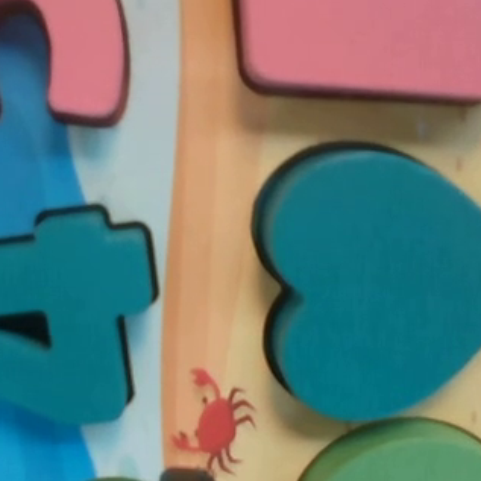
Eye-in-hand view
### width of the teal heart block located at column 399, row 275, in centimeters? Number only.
3.5

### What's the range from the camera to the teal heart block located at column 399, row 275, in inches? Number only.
4.7

